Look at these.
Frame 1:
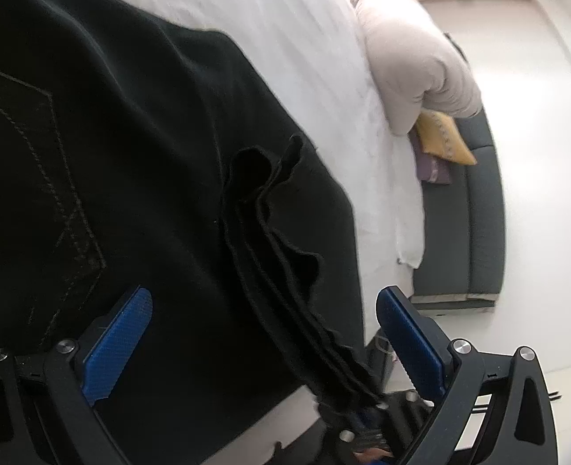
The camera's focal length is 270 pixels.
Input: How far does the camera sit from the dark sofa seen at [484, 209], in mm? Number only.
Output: 1404
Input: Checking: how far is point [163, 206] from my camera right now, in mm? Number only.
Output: 122
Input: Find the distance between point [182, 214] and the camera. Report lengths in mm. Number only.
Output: 131
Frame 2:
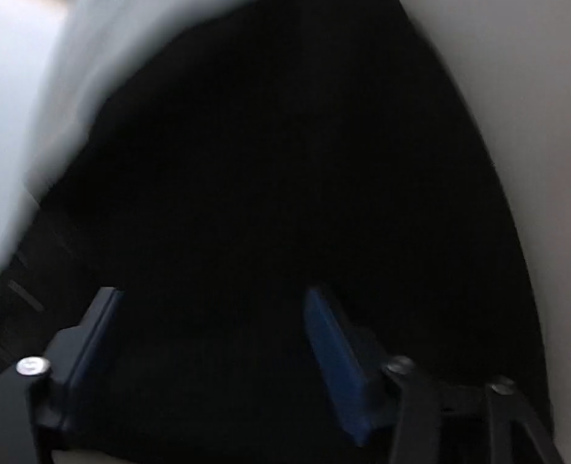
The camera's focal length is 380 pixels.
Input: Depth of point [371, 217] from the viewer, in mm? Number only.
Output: 129
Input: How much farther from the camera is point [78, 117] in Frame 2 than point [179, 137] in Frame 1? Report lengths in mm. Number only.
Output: 210
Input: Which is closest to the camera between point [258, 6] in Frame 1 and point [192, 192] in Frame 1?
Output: point [192, 192] in Frame 1
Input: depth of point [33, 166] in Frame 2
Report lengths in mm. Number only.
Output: 411
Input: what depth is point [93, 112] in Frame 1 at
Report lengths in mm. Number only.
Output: 85
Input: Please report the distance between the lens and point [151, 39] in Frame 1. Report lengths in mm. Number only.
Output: 101
